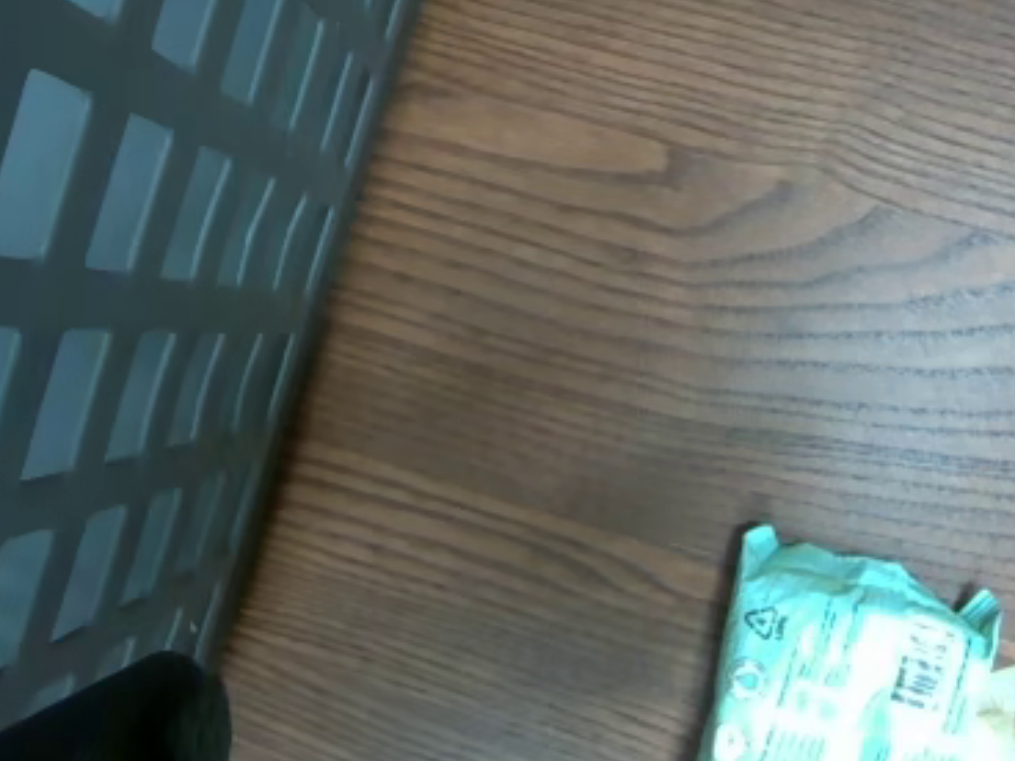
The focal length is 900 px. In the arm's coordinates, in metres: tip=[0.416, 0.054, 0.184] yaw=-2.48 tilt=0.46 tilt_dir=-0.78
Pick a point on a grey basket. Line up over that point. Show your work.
Grey basket: pixel (75, 73)
Spot straight below the gripper: (675, 499)
Gap right in the image: about -0.084 m
Gap up in the image: about 0.079 m
Image right, in the arm's axes = (cos(yaw), sin(yaw)) = (cos(-2.48), sin(-2.48)) = (-0.789, -0.614)
Image up, in the arm's axes = (-sin(yaw), cos(yaw)) = (0.614, -0.789)
Move = gap right * image right + gap up * image up = -0.084 * (-0.789, -0.614) + 0.079 * (0.614, -0.789) = (0.115, -0.011) m
New position = tip + move = (0.416, 0.054) + (0.115, -0.011) = (0.531, 0.043) m
Distance to move = sqrt(0.115^2 + (-0.011)^2) = 0.116 m
Lined up before the move (within 0.02 m)? 0.116 >= 0.02, so no
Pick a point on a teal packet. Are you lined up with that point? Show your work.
Teal packet: pixel (853, 665)
Spot straight below the gripper: (675, 499)
Gap right in the image: about 0.053 m
Gap up in the image: about -0.045 m
Image right, in the arm's axes = (cos(yaw), sin(yaw)) = (cos(-2.48), sin(-2.48)) = (-0.789, -0.614)
Image up, in the arm's axes = (-sin(yaw), cos(yaw)) = (0.614, -0.789)
Move = gap right * image right + gap up * image up = 0.053 * (-0.789, -0.614) + (-0.045) * (0.614, -0.789) = (-0.069, 0.003) m
New position = tip + move = (0.416, 0.054) + (-0.069, 0.003) = (0.347, 0.057) m
Distance to move = sqrt((-0.069)^2 + 0.003^2) = 0.069 m
Lined up (within 0.02 m)? 0.069 >= 0.02, so no
